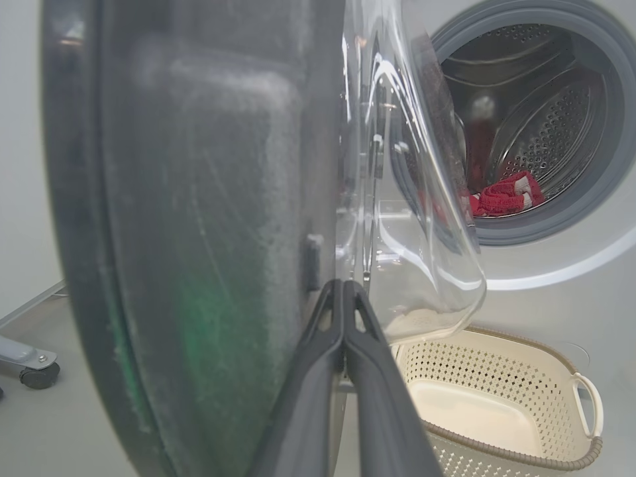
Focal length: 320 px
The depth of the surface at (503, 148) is 28.2 inches.
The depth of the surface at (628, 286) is 17.4 inches.
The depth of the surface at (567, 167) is 18.5 inches.
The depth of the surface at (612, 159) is 15.5 inches.
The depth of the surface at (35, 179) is 28.7 inches.
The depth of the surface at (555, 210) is 17.9 inches.
